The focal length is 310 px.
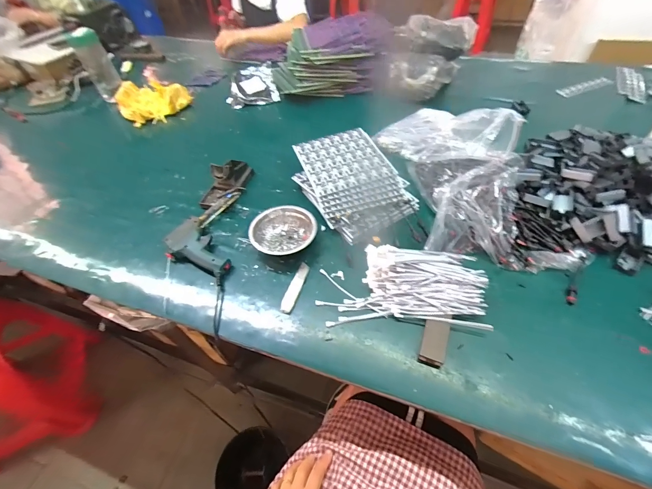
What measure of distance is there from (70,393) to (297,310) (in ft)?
3.951

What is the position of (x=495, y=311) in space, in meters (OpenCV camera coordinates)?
(0.277, 0.109, 0.505)

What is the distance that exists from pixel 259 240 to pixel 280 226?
6.3 centimetres

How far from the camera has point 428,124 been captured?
31.06 inches

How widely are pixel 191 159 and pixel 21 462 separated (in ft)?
3.620

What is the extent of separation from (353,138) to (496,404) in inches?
23.34

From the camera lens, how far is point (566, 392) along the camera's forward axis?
42.3 centimetres

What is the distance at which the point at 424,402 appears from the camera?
17.11 inches

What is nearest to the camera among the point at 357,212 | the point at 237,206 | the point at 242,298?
the point at 242,298

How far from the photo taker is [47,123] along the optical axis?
1083 millimetres

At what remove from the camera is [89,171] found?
4.577 feet

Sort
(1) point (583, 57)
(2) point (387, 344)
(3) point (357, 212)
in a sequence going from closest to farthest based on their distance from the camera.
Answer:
1. (2) point (387, 344)
2. (3) point (357, 212)
3. (1) point (583, 57)

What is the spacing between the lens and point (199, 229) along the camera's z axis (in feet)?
2.064

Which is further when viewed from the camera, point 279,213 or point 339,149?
point 339,149

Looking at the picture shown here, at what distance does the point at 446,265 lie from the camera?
53.0cm

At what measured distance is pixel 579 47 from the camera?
172.0 centimetres

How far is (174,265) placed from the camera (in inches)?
23.88

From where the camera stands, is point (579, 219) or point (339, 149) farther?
point (339, 149)

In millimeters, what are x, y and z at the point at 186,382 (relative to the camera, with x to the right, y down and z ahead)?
(-475, 471, 1054)

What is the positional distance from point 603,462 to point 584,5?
7.414 feet

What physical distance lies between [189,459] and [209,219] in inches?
32.75

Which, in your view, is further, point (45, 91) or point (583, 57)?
point (583, 57)

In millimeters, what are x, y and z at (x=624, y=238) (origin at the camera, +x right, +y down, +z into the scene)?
(525, -11, 543)
